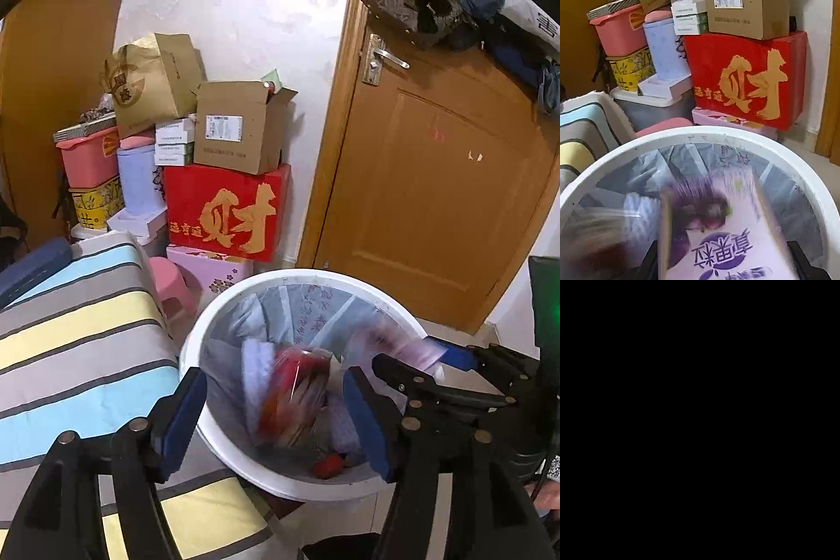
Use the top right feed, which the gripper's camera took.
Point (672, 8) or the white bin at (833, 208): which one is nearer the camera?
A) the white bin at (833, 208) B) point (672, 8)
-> A
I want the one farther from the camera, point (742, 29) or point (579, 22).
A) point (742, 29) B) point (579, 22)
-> B
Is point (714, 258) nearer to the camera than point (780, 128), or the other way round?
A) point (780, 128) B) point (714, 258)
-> B
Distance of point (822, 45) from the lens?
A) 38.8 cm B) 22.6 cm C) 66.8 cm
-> C
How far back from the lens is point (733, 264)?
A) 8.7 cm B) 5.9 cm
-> A
